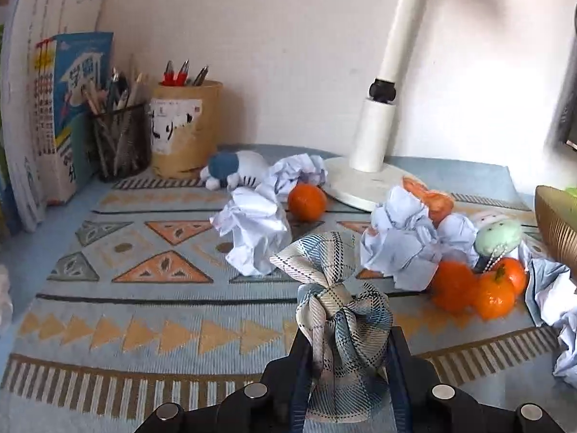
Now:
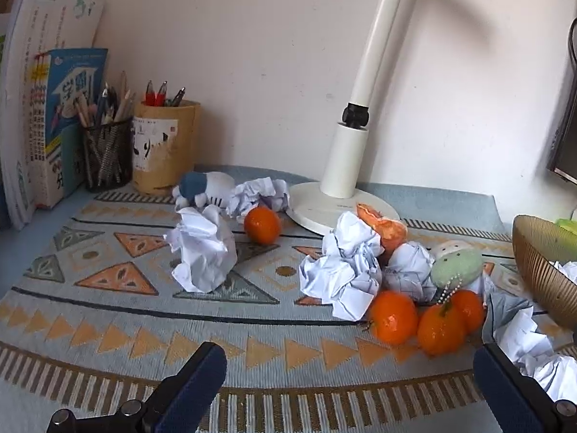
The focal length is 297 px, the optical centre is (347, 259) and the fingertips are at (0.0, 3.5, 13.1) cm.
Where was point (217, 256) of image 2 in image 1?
[277, 236]
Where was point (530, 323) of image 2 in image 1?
[569, 285]
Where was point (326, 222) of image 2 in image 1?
[366, 197]
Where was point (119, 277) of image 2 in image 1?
[163, 268]
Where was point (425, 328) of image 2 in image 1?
[482, 294]
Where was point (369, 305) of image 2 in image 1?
[434, 274]
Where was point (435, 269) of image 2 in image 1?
[480, 238]
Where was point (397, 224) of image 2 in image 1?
[446, 197]
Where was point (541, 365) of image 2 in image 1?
out of view
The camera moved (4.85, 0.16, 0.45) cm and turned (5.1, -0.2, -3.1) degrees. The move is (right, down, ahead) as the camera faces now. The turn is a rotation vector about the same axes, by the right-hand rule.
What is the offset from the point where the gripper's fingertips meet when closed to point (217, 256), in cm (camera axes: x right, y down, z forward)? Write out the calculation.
Match in image 1: (277, 236)
Lens distortion: too large to triangulate
Estimated depth: about 21.1 cm
Right of the camera: about -9.9 cm
Down from the camera: about -0.2 cm
From the fingertips = (right, down, depth) - fingertips = (-9.9, -0.2, 21.1) - (0.0, 3.5, 13.1) = (-9.9, -3.7, 8.0) cm
If I closed now, would that point be between the fingertips? no
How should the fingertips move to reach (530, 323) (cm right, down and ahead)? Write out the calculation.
Match in image 1: (569, 285)
Lens distortion: too large to triangulate
Estimated depth: about 19.0 cm
Right of the camera: about 13.7 cm
Down from the camera: about 4.9 cm
From the fingertips = (right, down, depth) - fingertips = (13.7, 4.9, 19.0) - (0.0, 3.5, 13.1) = (13.7, 1.4, 5.9) cm
If I closed now, would that point be between the fingertips? no
